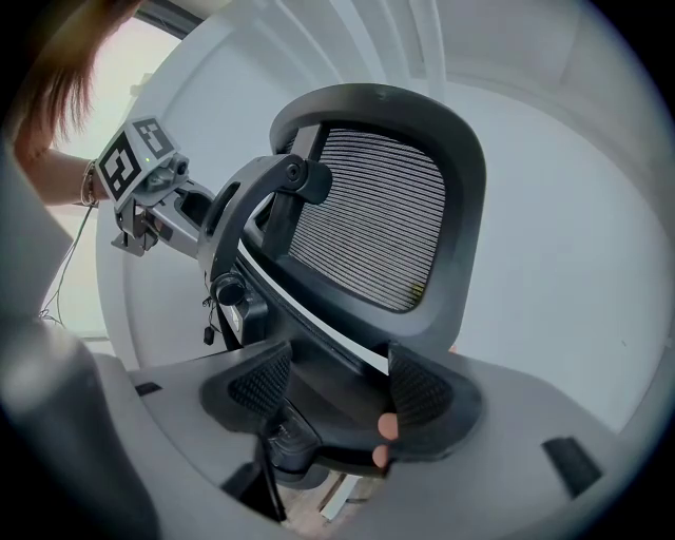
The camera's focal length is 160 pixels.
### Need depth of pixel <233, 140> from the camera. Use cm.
It's about 42.9 centimetres away.

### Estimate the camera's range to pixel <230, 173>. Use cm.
About 48.7 centimetres from the camera.

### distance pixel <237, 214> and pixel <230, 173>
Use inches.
Just about 24.1 inches.

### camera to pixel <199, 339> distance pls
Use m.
Pixel <199, 339> sits about 0.650 metres away.

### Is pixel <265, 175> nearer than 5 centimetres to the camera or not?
No.

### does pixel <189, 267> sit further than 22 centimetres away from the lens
Yes.

